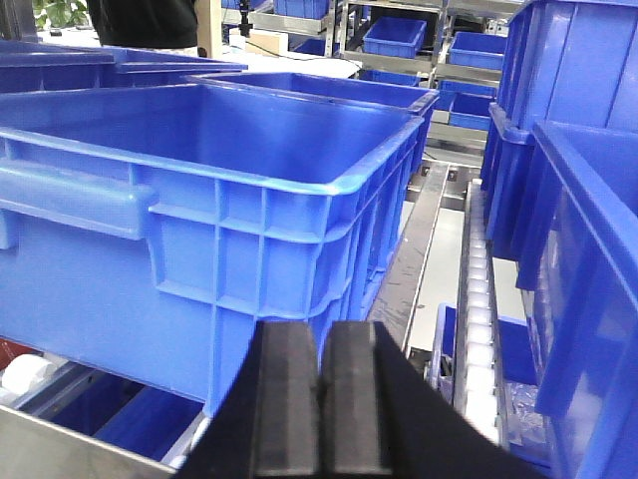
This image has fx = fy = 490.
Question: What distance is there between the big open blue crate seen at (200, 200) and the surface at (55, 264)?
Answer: around 4.7 inches

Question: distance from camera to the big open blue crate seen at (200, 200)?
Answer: around 10.6 inches

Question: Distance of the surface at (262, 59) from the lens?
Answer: around 80.4 inches

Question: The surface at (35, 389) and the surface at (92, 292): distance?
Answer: around 3.7 inches

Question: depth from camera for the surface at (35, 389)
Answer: around 13.7 inches

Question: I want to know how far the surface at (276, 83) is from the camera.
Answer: around 40.7 inches

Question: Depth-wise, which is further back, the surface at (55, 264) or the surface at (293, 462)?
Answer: the surface at (55, 264)

